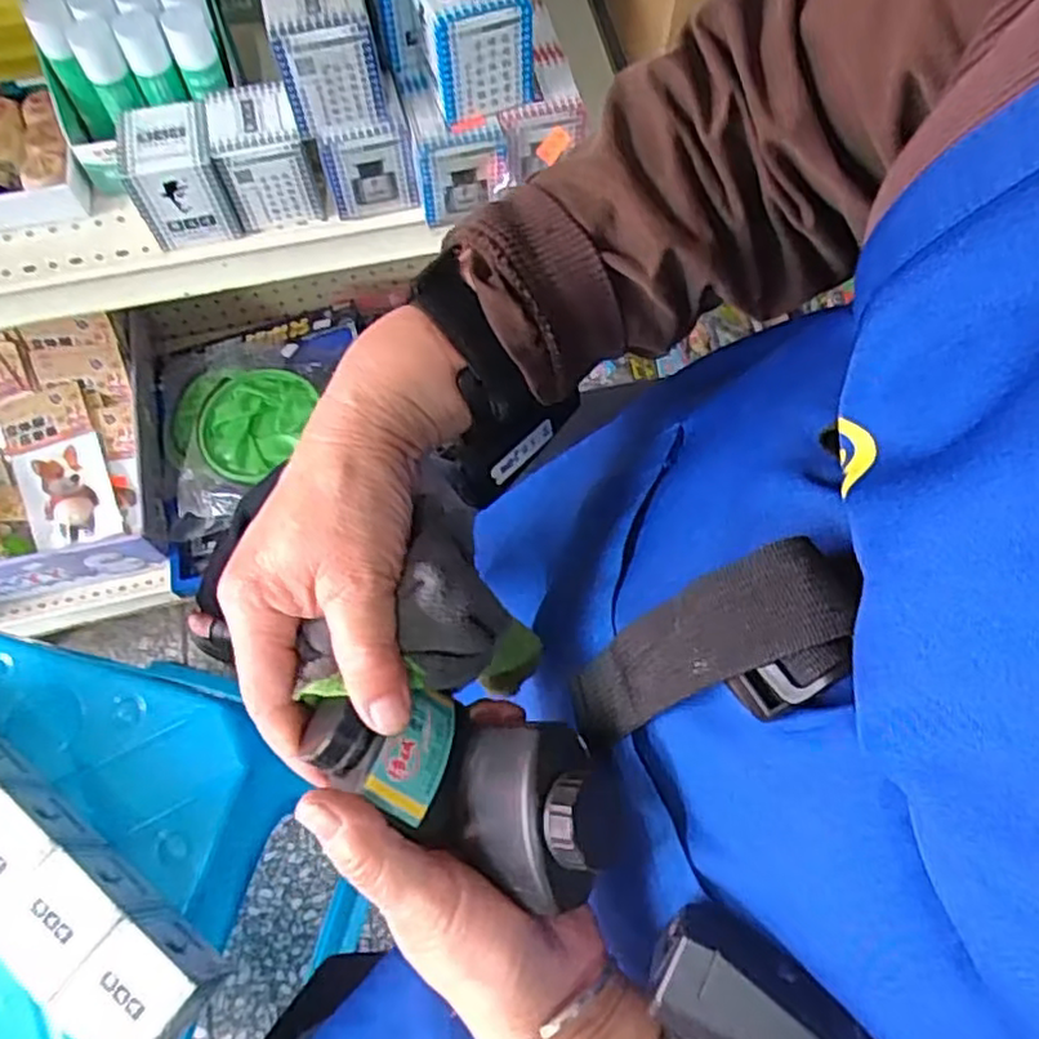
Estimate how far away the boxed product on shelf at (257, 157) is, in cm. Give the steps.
Edges: (234, 89), (284, 227)
True size ≈ 9.7 cm
Size in the image = √((284 − 234)² + (227 − 89)²) = 147 px
Focal length ≈ 780 px
Depth = focal length × true size / size in the image = 780 × 9.7 / 147 = 51.5 cm
